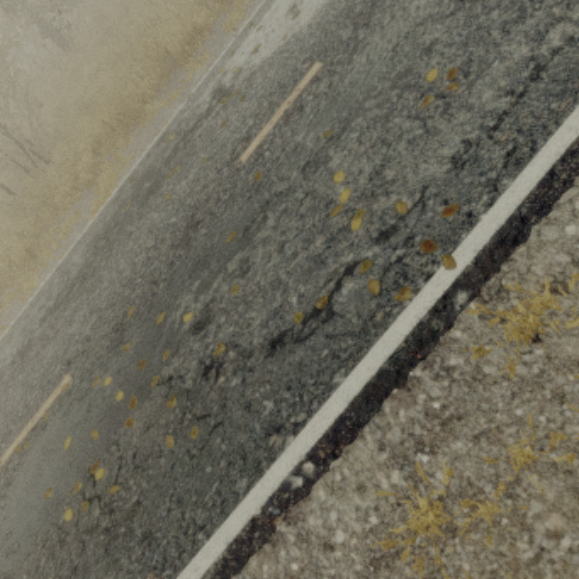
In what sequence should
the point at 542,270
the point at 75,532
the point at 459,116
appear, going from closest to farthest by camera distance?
the point at 542,270 → the point at 459,116 → the point at 75,532

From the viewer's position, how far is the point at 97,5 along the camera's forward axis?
21.2 meters

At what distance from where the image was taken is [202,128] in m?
8.36

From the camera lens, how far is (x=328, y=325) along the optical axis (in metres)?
4.45

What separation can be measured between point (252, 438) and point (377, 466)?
3.71 feet

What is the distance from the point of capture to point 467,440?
339 centimetres

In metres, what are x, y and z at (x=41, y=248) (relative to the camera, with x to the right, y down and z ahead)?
(-5.16, -0.80, 11.30)

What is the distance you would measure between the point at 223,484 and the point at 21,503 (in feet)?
10.5

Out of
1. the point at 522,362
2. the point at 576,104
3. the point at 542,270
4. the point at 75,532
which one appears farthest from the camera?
the point at 75,532

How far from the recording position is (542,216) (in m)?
3.88

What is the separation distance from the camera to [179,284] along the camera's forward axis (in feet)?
20.5

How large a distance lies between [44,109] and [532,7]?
53.5 ft

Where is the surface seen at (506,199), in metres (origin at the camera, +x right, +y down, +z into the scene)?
(1.57, -0.63, 4.03)

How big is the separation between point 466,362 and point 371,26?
4491 millimetres

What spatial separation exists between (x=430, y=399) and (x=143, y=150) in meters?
8.46

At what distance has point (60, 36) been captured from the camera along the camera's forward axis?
66.3 ft

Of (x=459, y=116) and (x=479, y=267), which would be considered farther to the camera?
(x=459, y=116)

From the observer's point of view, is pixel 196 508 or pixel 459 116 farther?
pixel 459 116

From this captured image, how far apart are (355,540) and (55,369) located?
17.3ft

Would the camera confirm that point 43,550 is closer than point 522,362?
No

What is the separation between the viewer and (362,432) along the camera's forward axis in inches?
152

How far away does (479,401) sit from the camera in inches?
137

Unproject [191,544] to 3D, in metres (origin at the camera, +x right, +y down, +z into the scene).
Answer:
(-0.79, 2.04, 4.15)
